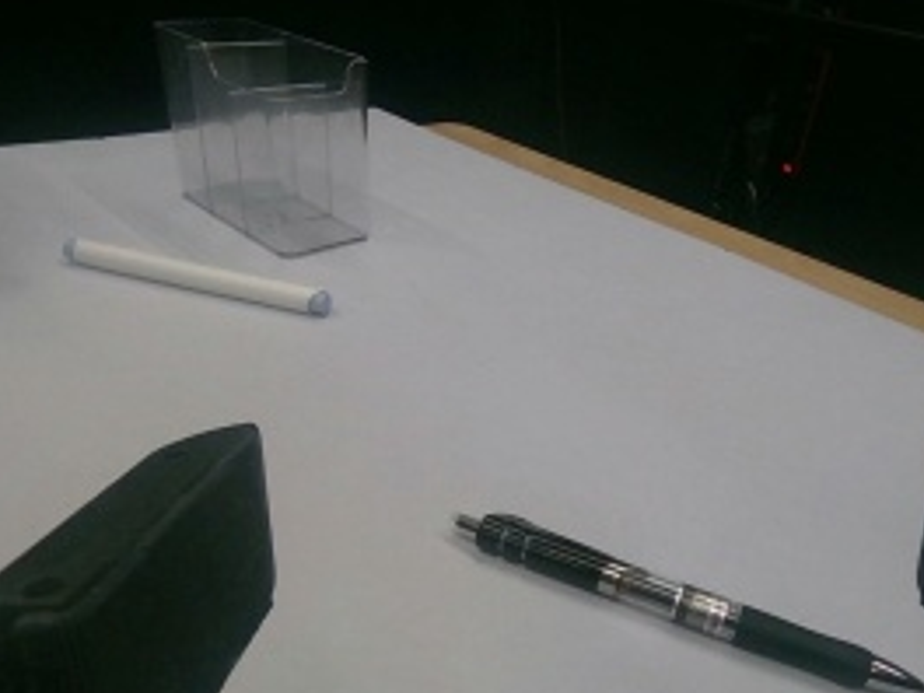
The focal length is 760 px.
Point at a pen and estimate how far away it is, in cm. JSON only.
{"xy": [505, 537], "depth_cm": 24.4}
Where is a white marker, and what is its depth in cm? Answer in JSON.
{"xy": [208, 278], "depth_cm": 37.5}
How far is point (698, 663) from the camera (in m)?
0.220
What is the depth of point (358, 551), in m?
0.244
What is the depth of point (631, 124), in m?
1.829
